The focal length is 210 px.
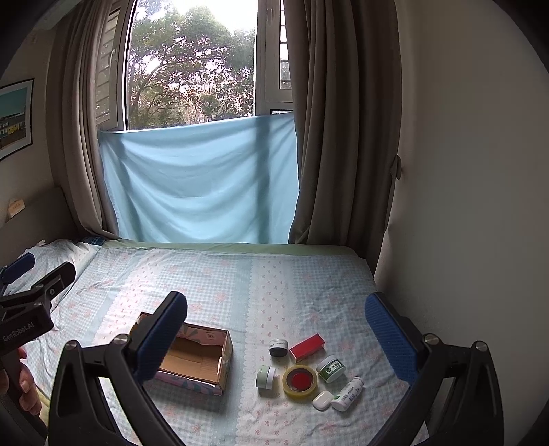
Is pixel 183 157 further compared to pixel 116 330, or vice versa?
pixel 183 157

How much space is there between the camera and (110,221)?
1132 millimetres

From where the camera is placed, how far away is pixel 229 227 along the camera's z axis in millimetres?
1265

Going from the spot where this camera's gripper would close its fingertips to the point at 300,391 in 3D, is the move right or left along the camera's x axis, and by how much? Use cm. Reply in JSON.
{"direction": "right", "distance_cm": 6.7}

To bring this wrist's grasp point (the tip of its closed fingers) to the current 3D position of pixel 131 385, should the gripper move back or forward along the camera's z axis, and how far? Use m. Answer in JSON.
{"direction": "back", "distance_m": 0.086}

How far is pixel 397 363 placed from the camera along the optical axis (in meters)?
0.072

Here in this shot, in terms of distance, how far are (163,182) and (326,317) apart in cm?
113.6

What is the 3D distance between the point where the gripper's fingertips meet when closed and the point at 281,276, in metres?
0.752

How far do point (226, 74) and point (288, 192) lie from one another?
2.502 feet

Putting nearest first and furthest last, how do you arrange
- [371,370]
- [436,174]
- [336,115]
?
[371,370] < [436,174] < [336,115]

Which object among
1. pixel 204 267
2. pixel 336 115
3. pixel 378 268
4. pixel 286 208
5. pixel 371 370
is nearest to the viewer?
pixel 371 370

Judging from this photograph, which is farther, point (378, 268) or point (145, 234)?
point (145, 234)

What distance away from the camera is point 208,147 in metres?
1.031

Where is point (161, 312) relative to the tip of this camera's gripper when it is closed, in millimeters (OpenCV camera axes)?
(-57, 2, -41)

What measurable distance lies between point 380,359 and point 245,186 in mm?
1033

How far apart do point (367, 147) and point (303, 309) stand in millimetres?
731

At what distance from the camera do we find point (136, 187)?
1.128m

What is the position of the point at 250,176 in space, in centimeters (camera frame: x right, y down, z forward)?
(-12.7, -31.3, 111.3)

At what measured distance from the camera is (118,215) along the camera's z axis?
1234 millimetres

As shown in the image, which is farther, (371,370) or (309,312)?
(309,312)

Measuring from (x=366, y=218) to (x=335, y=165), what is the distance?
0.335 m

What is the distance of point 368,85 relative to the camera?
2.148 feet

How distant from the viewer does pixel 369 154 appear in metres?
0.830

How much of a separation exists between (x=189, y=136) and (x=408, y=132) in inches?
43.09

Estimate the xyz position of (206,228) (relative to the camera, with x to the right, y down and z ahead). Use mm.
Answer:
(-423, -37, 1266)

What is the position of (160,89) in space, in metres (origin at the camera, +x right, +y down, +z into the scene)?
(-0.663, -0.839, 0.868)

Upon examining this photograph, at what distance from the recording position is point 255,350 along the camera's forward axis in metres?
0.586
